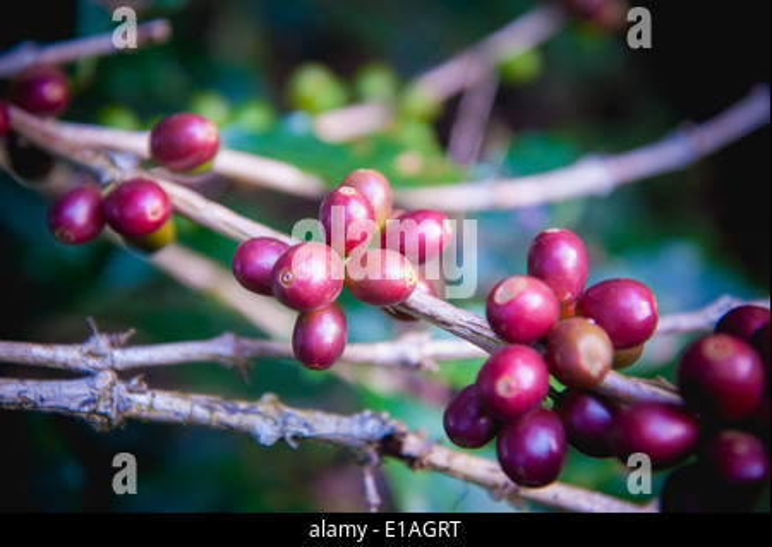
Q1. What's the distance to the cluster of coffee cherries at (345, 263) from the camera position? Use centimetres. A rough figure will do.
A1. That's 15 centimetres.

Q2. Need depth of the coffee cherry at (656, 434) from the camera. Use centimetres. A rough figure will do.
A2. Roughly 12 centimetres from the viewpoint.

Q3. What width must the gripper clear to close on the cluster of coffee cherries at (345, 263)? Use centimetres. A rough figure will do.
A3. It measures about 4 centimetres.

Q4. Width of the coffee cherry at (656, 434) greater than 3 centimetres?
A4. No.

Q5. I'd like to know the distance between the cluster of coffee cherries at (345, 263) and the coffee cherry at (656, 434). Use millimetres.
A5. It comes to 67 millimetres.

